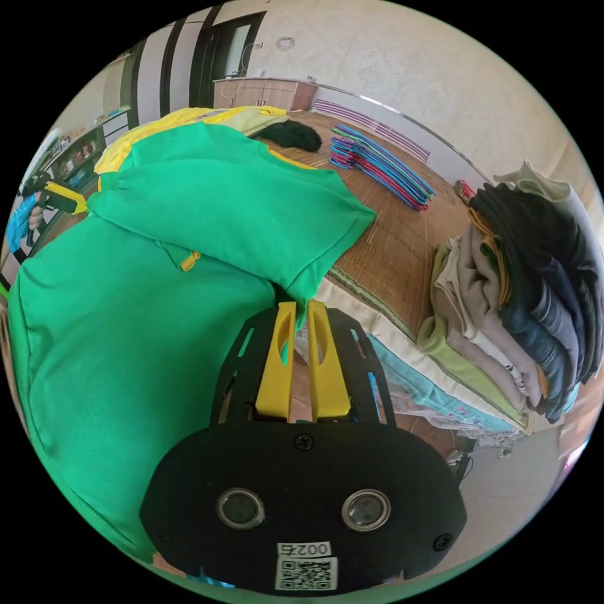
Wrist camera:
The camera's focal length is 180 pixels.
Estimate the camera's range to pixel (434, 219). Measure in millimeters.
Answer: ~506 mm
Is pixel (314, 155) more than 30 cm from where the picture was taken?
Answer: yes
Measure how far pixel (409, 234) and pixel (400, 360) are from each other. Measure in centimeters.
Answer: ~32 cm
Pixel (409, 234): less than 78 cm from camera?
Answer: yes
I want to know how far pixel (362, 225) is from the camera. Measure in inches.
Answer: ~12 in
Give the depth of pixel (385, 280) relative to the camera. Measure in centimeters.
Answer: ~28 cm
